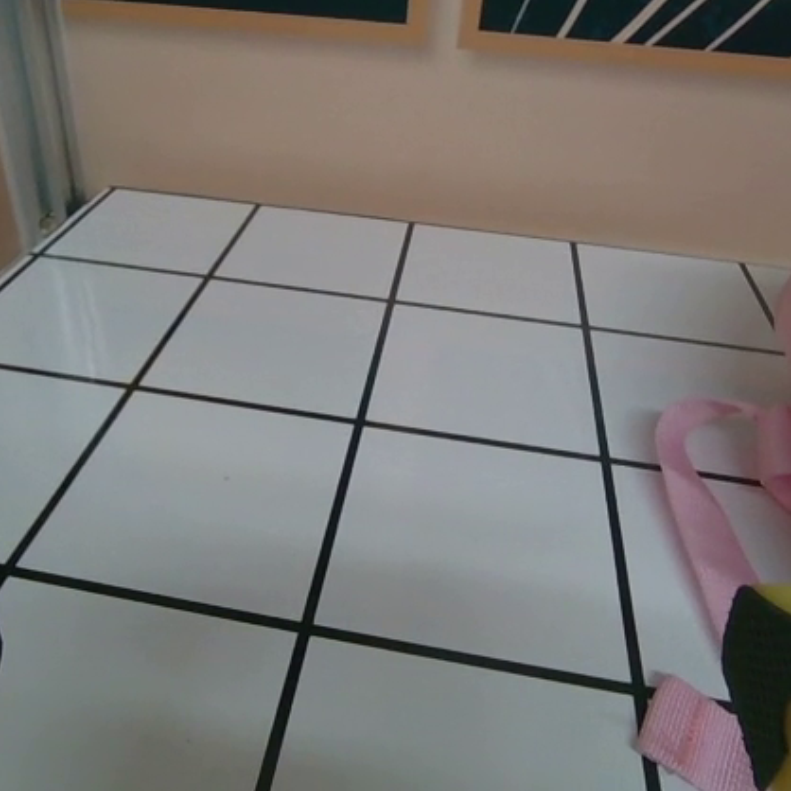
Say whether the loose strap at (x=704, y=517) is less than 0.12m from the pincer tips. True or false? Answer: false
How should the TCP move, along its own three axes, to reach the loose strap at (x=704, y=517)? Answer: right 0.128m, then down 0.104m, then forward 0.149m
